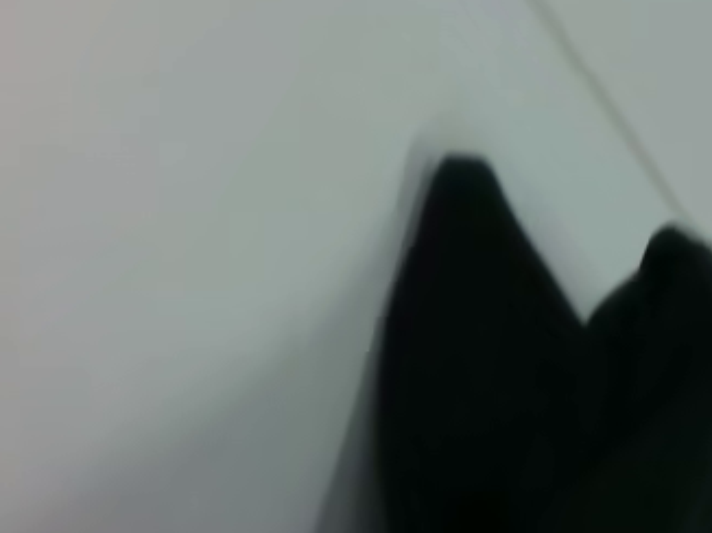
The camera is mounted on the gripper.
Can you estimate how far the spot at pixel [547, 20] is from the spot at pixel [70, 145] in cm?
20.1 cm.
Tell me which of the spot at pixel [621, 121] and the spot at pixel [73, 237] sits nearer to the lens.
The spot at pixel [73, 237].
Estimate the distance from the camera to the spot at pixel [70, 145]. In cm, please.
21.7 cm.
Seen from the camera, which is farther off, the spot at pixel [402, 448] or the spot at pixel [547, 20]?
The spot at pixel [547, 20].
